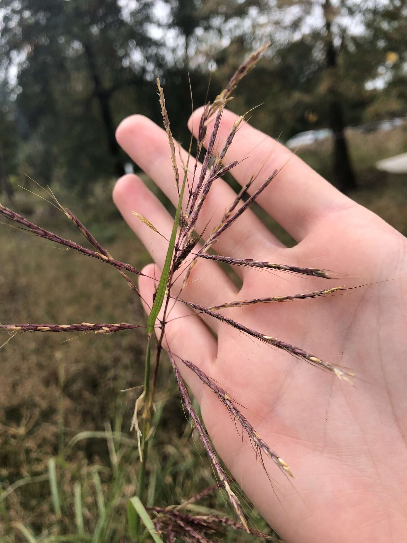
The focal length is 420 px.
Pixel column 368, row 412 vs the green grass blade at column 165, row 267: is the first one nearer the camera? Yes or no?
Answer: no
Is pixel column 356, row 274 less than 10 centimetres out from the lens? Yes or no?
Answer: no
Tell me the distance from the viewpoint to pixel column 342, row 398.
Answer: about 28.2 centimetres
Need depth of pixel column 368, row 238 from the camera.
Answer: about 28.9 centimetres
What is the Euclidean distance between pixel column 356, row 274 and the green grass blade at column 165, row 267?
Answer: about 14.6 centimetres
